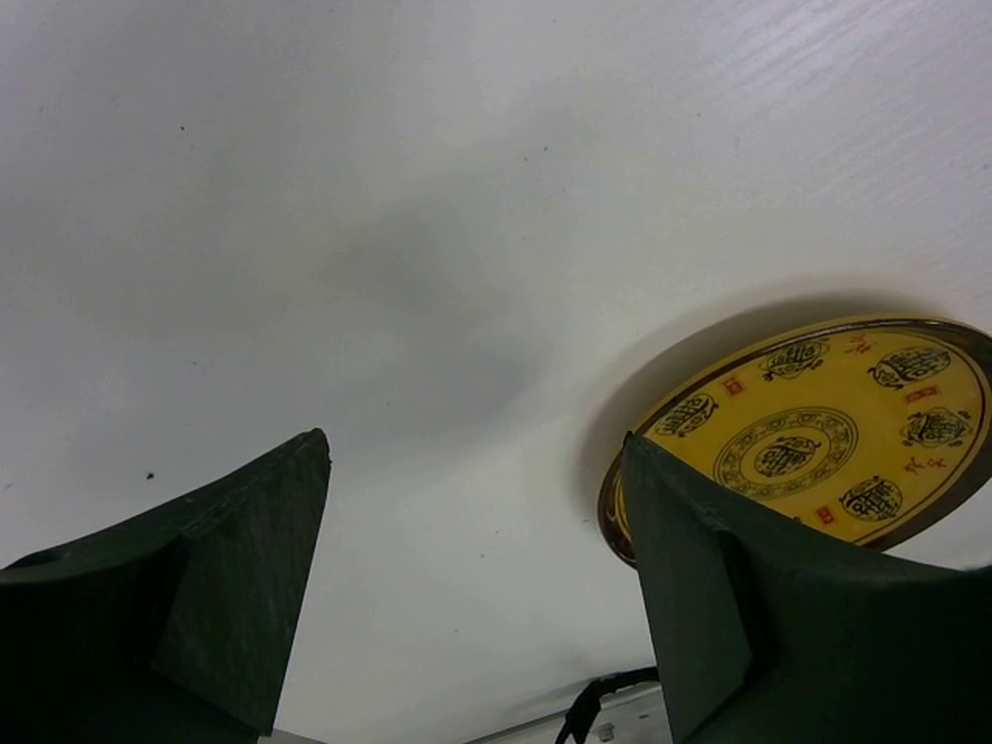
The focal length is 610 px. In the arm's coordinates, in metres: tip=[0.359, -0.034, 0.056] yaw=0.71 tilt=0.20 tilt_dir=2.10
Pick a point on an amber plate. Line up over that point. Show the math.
Amber plate: pixel (848, 425)
Spot straight below the gripper: (473, 335)
Error right in the image ≈ 0.137 m
Error up in the image ≈ -0.048 m
Image right, in the arm's axes = (cos(yaw), sin(yaw)) = (cos(0.71), sin(0.71)) = (0.758, 0.652)
Image up, in the arm's axes = (-sin(yaw), cos(yaw)) = (-0.652, 0.758)
Move = error right × image right + error up × image up = 0.137 × (0.758, 0.652) + (-0.048) × (-0.652, 0.758) = (0.135, 0.053) m
Goal = tip + move = (0.359, -0.034) + (0.135, 0.053) = (0.494, 0.019) m
Distance to move = √(0.135² + 0.053²) = 0.145 m
Lined up to begin with (within 0.02 m)? 0.145 ≥ 0.02, so no
